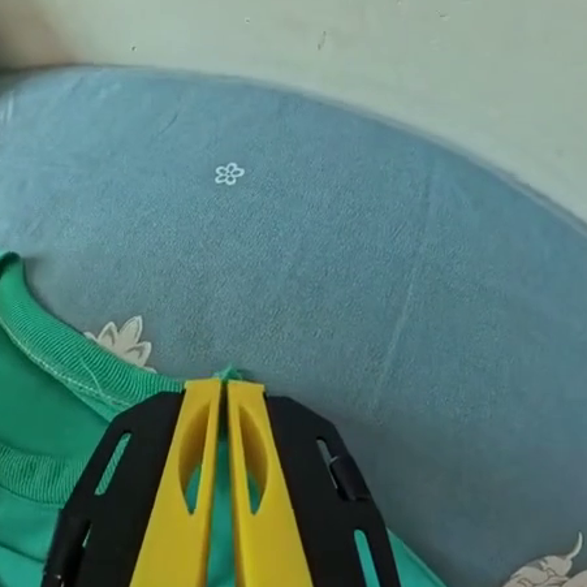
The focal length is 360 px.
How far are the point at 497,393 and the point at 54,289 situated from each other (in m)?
0.33

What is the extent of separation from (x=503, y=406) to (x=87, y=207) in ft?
1.15

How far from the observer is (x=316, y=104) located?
1.147 feet

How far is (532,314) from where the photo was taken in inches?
9.79

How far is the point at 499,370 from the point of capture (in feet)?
0.74

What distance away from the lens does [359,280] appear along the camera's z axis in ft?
0.82

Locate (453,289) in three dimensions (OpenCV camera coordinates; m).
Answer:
(0.112, -0.007, 0.251)

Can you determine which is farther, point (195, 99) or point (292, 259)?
point (195, 99)

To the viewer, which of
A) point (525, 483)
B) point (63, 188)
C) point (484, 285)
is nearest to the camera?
point (525, 483)

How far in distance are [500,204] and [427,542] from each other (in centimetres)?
27.0

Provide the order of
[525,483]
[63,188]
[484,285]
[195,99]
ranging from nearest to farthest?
1. [525,483]
2. [484,285]
3. [63,188]
4. [195,99]

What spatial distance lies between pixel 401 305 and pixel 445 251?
6.2cm

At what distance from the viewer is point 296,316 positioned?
0.770ft

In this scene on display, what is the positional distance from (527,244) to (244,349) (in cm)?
24.7

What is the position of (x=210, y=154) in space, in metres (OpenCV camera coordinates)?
(-0.067, -0.124, 0.311)

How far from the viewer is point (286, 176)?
29.6cm

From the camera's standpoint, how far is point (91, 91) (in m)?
0.39

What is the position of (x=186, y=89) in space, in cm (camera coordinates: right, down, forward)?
(-10.4, -22.9, 37.0)

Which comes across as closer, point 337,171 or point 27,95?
point 337,171

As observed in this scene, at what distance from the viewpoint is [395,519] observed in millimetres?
176

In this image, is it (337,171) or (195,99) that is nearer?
(337,171)

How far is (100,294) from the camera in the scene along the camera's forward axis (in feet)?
0.79

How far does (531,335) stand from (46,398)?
1.113ft
